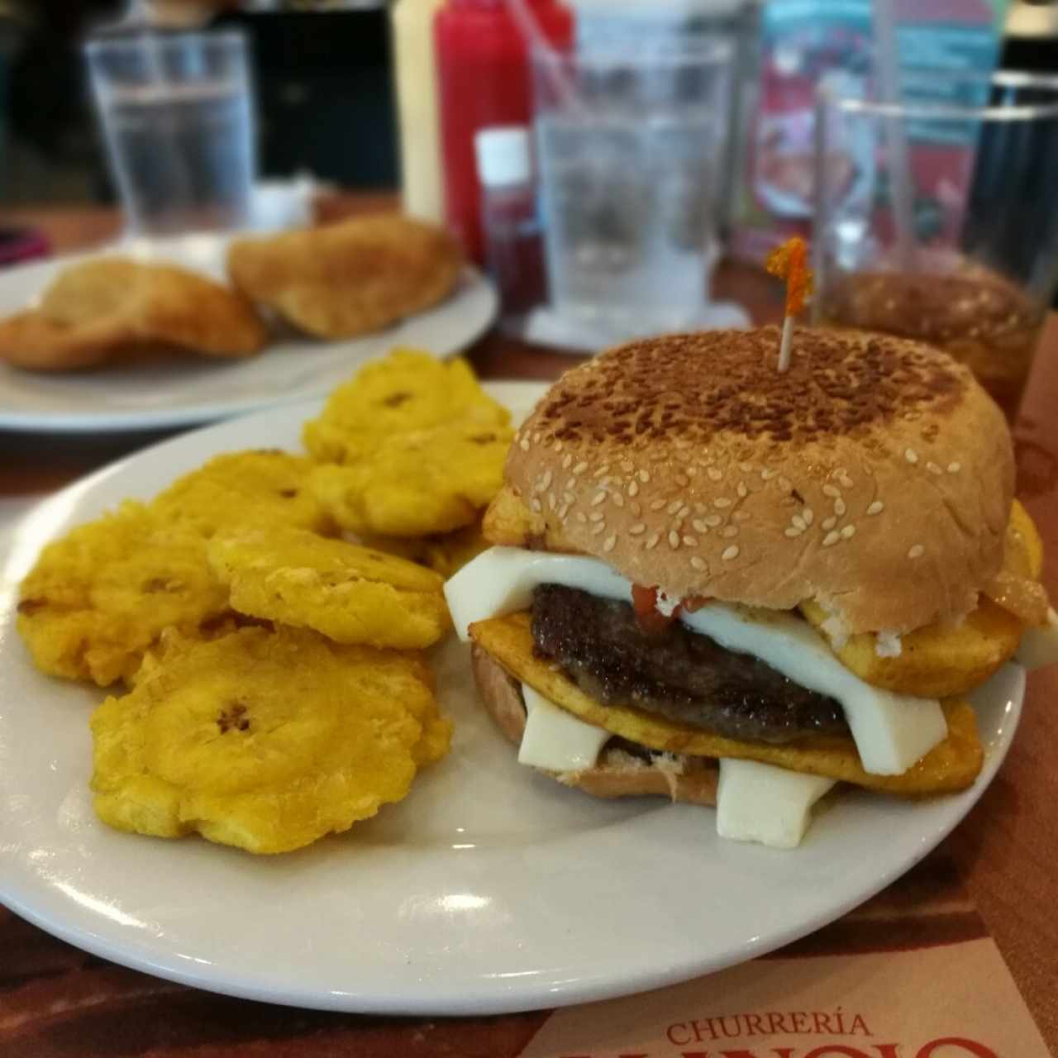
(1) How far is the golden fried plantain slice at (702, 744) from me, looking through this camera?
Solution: I'd estimate 35.1 cm.
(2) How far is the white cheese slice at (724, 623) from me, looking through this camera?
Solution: I'd estimate 35.5 cm.
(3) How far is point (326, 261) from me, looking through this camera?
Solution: I'd estimate 62.4 cm.
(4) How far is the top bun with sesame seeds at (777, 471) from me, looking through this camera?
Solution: I'd estimate 33.9 cm.
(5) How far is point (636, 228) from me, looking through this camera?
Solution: I'd estimate 65.4 cm.
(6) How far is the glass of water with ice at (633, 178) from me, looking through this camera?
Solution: I'd estimate 64.4 cm.
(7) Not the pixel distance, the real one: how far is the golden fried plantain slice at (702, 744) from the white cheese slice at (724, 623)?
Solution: They're about 2.7 cm apart.
